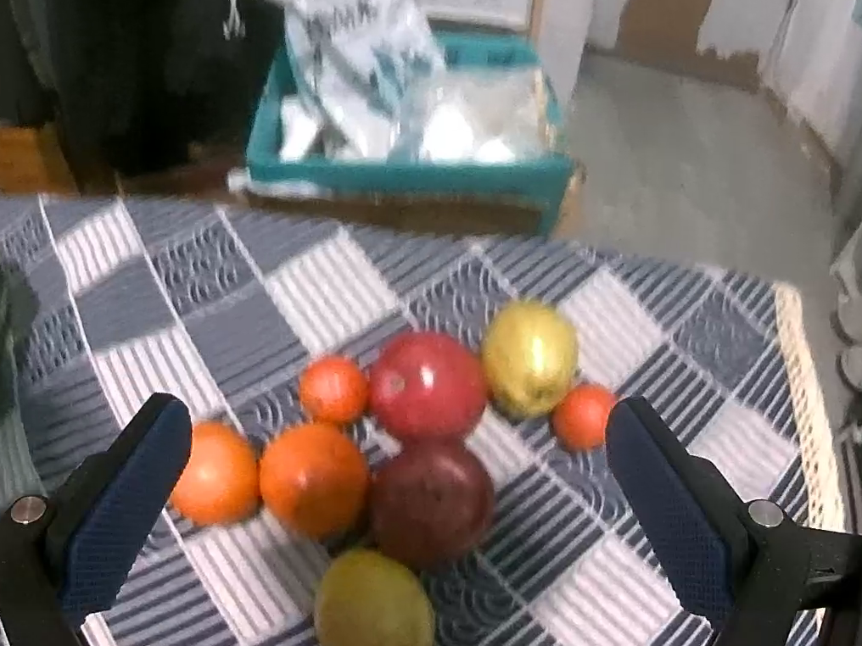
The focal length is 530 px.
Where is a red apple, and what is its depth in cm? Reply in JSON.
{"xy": [428, 388], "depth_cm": 29.0}
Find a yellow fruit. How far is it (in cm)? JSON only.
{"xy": [372, 610], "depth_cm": 20.4}
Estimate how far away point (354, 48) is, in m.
0.538
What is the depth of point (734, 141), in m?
1.239
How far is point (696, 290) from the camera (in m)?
0.382
